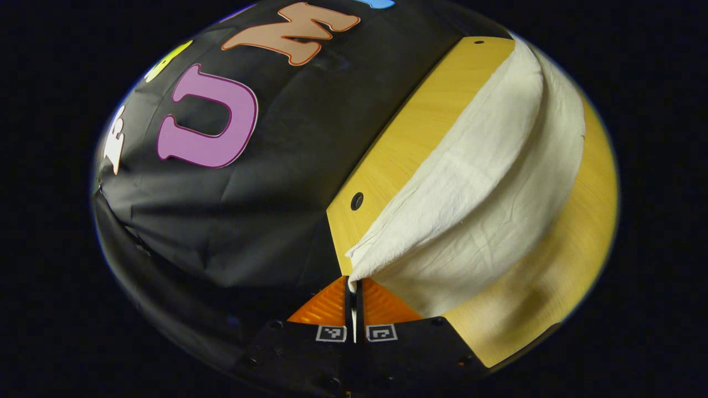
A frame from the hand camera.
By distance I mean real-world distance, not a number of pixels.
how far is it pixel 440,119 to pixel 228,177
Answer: 55.3 cm
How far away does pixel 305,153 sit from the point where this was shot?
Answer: 44.9 cm
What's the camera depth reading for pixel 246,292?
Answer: 50.8 cm
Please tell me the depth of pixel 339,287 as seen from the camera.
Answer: 10.9 cm
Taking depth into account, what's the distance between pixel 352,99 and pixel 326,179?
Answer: 27.7 cm
